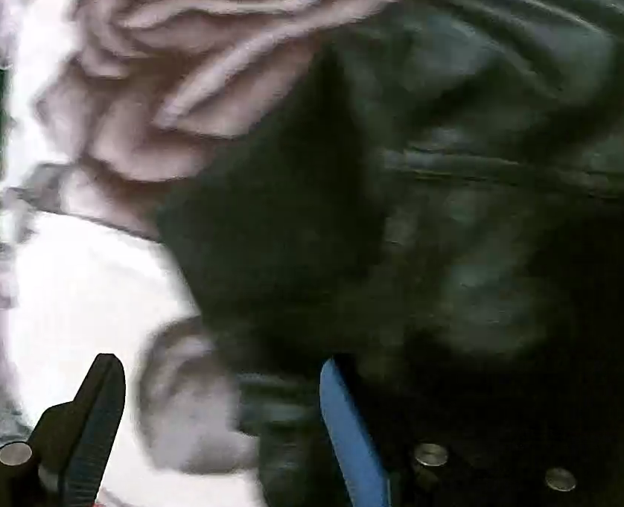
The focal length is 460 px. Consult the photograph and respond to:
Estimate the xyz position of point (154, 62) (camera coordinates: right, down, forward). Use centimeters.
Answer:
(-12.4, -15.8, 33.5)

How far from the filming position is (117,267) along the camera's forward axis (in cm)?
39.7

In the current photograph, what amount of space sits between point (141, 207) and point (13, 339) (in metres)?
0.425

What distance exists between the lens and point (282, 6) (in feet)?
0.896

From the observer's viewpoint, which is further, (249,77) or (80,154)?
(80,154)

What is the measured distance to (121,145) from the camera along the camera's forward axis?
1.215 ft

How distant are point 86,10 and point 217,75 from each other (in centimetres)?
20.4

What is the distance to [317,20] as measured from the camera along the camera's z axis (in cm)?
26.4

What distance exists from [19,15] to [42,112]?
0.172 metres

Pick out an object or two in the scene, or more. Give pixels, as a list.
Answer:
- jacket (508, 158)

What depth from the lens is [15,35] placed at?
0.466 metres

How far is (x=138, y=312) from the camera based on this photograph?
391 millimetres

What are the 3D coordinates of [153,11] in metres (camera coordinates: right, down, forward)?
(-0.124, -0.204, 0.327)

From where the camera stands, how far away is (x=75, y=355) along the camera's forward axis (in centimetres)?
47.8

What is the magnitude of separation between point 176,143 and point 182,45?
0.079 m

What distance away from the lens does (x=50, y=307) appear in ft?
1.628

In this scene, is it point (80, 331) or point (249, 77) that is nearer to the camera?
point (249, 77)
